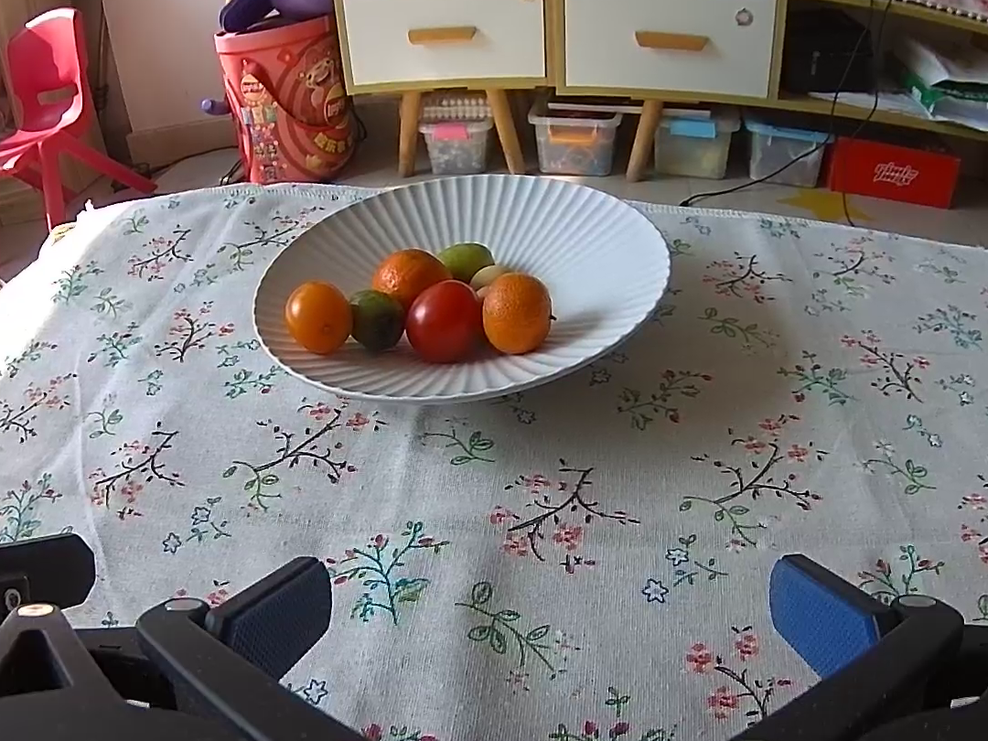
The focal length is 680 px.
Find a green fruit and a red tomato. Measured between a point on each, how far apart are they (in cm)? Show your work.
Green fruit: at (374, 312), depth ≈ 30.4 cm
Red tomato: at (445, 320), depth ≈ 30.0 cm
Offset in the image plane ≈ 3.4 cm
Depth offset = 30.4 - 30.0 = 0.4 cm
Total distance = √(offset in the image plane² + depth offset²) = √(3.4² + 0.4²) = 3.4 cm
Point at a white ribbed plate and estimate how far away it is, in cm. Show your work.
Pixel: (598, 253)
Edge pixels: (254, 317), (670, 261)
Apparent size = √((670 - 254)² + (317 - 261)²) = 420 px
Real size ≈ 20.3 cm
Distance from the camera = focal length · real size / apparent size = 680 · 20.3 / 420 = 32.9 cm
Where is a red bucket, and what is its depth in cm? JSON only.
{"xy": [288, 101], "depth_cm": 114.0}
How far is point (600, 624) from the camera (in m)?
0.229
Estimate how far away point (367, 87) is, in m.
1.117
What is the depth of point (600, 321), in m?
0.307
